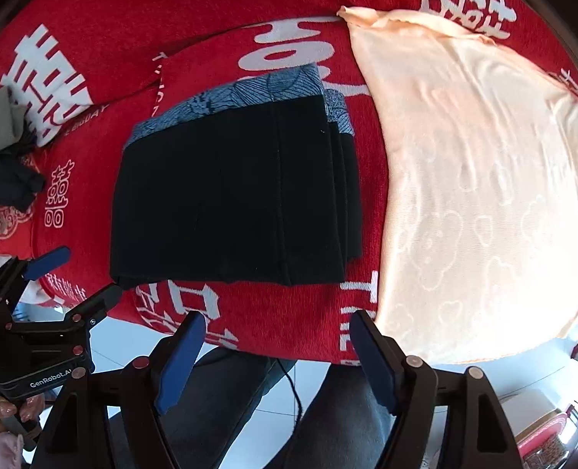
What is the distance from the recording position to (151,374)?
6.1 centimetres

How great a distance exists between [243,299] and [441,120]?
31.2 cm

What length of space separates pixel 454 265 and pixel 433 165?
0.105 meters

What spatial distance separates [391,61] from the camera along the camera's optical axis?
0.745ft

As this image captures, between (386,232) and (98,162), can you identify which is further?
(98,162)

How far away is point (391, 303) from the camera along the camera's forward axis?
0.214 metres

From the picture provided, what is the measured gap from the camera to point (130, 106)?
1.128ft

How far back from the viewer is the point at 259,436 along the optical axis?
751 millimetres

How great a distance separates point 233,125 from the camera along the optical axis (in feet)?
0.644

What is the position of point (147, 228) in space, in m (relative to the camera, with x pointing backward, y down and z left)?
(-0.227, -0.009, 0.153)

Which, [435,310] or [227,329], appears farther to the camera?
[227,329]

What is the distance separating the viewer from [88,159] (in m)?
0.333

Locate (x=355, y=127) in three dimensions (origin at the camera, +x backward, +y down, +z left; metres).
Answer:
(-0.233, -0.116, -0.072)

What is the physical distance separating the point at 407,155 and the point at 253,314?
244 mm

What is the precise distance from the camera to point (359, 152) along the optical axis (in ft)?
0.753

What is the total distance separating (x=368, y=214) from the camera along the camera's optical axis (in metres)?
0.219

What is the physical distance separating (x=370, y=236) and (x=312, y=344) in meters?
0.138

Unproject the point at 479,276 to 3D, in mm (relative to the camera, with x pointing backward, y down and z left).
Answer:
(-192, 40, -207)

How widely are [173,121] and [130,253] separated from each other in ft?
0.515

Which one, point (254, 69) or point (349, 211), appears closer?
point (349, 211)
